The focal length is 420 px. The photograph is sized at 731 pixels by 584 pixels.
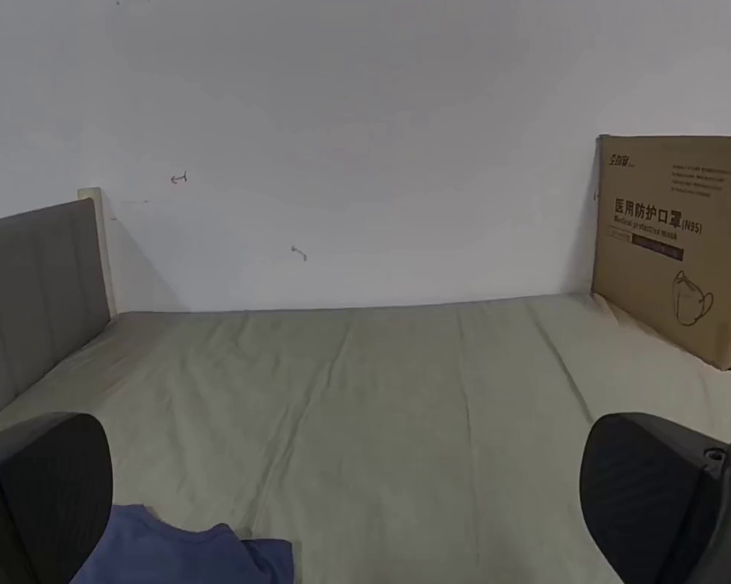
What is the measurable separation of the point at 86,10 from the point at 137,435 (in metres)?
1.177

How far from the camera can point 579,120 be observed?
111.1cm

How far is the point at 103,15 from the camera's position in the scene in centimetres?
89.0

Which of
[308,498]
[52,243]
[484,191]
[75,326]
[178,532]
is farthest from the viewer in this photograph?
[484,191]

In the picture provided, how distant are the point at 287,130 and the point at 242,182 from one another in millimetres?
188

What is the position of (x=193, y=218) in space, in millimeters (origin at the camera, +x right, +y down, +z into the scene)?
(-482, -195, 1111)

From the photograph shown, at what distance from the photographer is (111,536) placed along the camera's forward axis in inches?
16.25

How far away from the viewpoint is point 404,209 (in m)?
1.154

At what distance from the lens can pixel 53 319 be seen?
81.2 centimetres

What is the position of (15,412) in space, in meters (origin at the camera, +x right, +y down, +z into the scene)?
(-0.650, 0.262, 0.611)

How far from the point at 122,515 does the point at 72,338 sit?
0.627m

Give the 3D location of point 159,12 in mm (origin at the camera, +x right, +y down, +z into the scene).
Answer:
(-579, -764, 911)

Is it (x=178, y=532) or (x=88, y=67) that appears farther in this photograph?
(x=88, y=67)

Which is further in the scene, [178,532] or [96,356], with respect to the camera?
[96,356]

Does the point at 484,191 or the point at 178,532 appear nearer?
the point at 178,532

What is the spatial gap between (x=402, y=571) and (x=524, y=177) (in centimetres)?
106.4

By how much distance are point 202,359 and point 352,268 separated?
1.604ft

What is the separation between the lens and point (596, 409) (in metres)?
0.673

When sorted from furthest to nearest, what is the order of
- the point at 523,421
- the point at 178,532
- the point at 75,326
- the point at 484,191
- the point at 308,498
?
1. the point at 484,191
2. the point at 75,326
3. the point at 523,421
4. the point at 308,498
5. the point at 178,532

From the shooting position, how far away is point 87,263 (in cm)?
97.3

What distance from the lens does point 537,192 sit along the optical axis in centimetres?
117.3

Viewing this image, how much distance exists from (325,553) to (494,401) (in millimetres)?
414

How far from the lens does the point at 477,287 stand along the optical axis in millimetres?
1245
